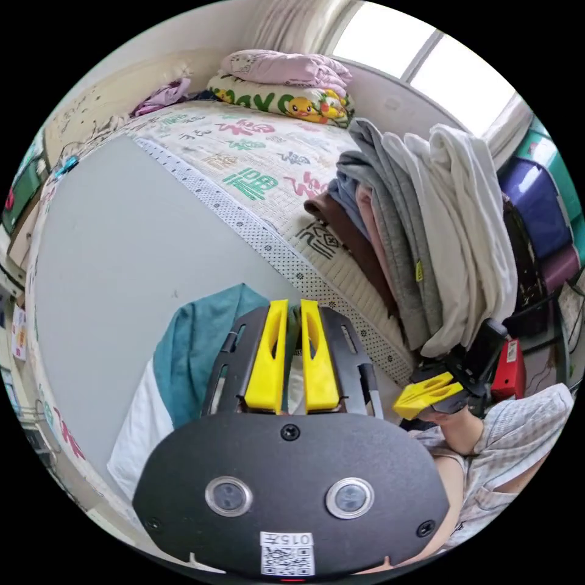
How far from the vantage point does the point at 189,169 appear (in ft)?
0.886

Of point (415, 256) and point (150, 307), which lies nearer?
point (150, 307)

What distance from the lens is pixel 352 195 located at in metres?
0.245

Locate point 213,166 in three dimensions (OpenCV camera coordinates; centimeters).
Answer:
(-18.0, -29.3, 29.0)

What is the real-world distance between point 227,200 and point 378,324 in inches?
12.51

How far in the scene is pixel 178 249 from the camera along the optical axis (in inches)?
7.69

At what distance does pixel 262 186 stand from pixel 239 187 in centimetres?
4.6

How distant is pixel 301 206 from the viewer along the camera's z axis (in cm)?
29.6

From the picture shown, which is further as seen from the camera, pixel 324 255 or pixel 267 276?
pixel 324 255

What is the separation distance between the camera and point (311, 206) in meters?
0.278

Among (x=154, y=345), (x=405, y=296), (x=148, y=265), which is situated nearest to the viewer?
(x=154, y=345)

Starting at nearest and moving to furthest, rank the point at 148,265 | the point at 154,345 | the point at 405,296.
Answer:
1. the point at 154,345
2. the point at 148,265
3. the point at 405,296

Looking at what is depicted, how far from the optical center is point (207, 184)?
0.860 ft

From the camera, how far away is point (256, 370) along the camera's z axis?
72 millimetres

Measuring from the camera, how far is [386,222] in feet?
0.703

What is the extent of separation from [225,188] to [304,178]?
182mm

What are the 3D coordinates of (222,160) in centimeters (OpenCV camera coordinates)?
(-17.0, -32.1, 30.4)

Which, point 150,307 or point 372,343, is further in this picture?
point 372,343

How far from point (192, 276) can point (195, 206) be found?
0.136 metres

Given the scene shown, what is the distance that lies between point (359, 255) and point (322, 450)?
0.936 ft

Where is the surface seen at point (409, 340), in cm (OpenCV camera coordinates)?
(19.2, 7.1, 24.3)

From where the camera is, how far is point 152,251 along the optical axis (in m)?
0.184

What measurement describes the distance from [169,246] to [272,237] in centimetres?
14.9
